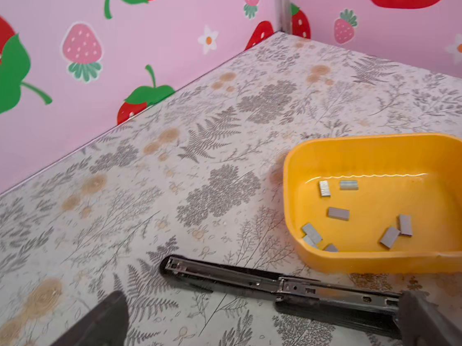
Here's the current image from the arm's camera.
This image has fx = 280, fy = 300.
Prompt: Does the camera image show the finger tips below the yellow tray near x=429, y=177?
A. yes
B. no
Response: A

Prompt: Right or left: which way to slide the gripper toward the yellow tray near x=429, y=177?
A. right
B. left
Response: A

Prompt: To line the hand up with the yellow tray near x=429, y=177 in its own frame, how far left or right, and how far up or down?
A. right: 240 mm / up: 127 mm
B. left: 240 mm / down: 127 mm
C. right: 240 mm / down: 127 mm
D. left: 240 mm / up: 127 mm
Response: C

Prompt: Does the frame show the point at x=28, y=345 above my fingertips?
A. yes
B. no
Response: B

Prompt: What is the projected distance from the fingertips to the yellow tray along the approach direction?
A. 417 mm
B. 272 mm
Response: B

